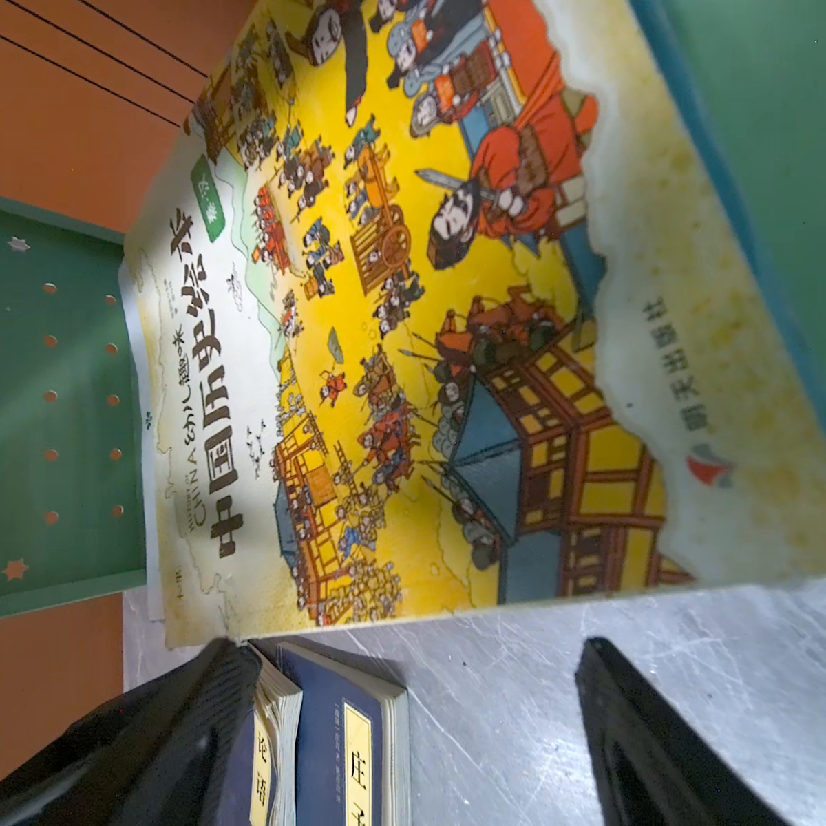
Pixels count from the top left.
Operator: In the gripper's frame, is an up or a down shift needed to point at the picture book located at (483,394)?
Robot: Up
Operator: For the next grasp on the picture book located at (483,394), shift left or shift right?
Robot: Right
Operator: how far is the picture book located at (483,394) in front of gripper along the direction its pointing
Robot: Roughly 3.8 cm
